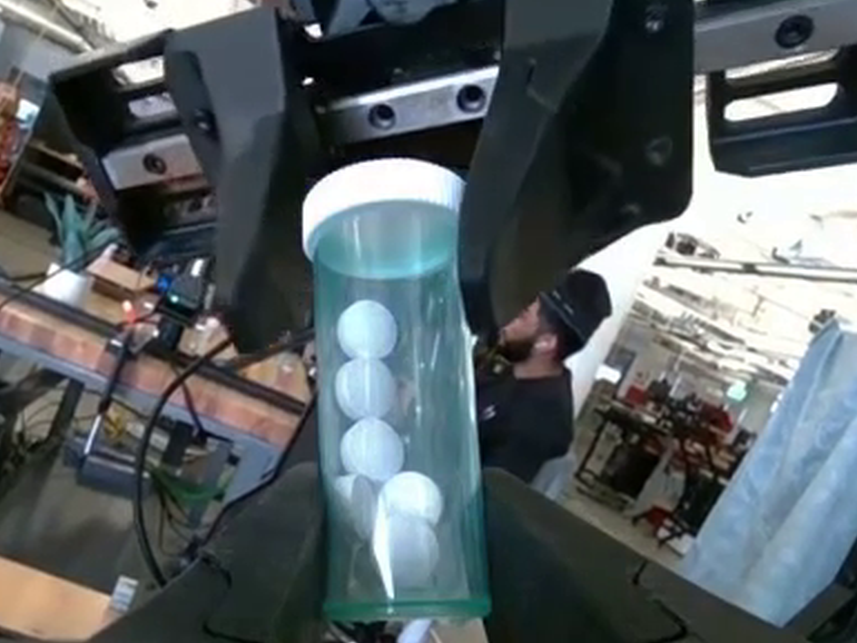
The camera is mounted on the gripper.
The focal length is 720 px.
grip width for the pale green medicine bottle @ (397, 419) - 0.02 meters
real length of the pale green medicine bottle @ (397, 419) - 0.06 meters
the pale green medicine bottle @ (397, 419) range from camera - 0.10 meters
